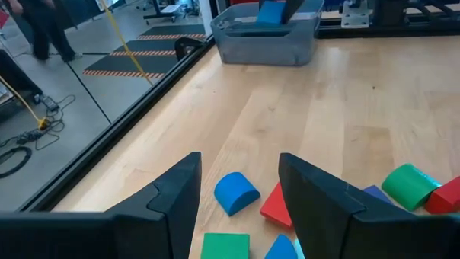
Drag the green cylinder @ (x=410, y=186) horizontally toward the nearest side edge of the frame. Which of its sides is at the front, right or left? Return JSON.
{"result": "right"}
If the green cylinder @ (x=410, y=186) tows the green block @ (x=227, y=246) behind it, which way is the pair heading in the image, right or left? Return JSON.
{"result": "right"}
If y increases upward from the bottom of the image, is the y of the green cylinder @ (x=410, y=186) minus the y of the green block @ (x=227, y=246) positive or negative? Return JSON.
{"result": "positive"}
